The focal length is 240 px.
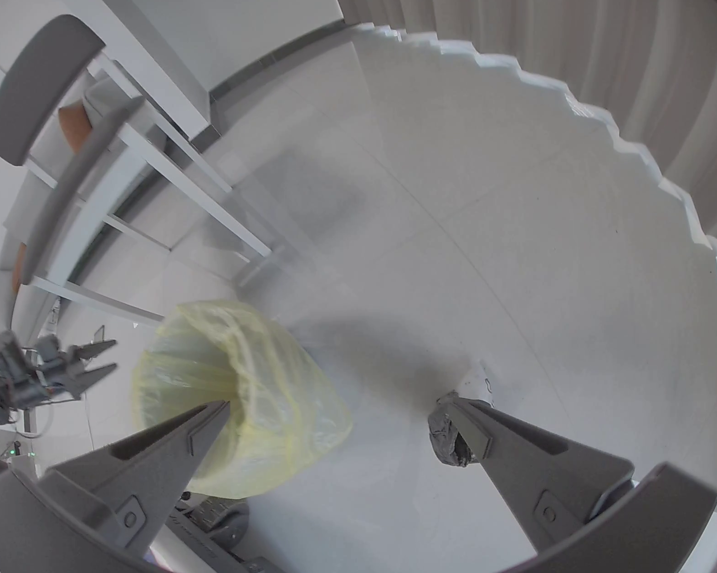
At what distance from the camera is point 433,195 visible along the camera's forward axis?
0.513m

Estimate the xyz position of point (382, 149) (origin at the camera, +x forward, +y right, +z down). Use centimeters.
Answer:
(60.6, 7.2, -37.9)

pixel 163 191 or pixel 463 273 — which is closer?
pixel 463 273

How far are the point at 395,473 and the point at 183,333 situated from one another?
40.8cm

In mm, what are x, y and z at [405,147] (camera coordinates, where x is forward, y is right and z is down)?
(589, 134, -379)

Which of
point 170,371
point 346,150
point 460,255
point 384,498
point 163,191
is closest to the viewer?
point 170,371

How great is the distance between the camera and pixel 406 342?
0.420 metres

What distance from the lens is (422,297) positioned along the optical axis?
0.441 m

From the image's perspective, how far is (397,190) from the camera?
542 millimetres

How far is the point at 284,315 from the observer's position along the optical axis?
0.501m

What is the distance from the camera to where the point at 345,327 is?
45.8 cm

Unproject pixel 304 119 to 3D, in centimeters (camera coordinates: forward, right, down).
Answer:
(77.8, -19.4, -64.6)

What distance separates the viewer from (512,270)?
1.355ft

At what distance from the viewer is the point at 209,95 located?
117.4cm

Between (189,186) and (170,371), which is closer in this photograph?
(170,371)

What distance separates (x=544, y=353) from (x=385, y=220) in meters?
0.412

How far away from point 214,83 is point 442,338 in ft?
6.641

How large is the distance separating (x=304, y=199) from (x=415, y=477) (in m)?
0.669

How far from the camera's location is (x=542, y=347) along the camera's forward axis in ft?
1.155

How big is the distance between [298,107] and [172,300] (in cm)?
91.0

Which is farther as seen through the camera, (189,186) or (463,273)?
(463,273)

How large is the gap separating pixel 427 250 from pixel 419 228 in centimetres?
5.5

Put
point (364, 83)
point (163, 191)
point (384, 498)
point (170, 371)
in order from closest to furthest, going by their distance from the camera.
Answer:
point (170, 371)
point (384, 498)
point (364, 83)
point (163, 191)
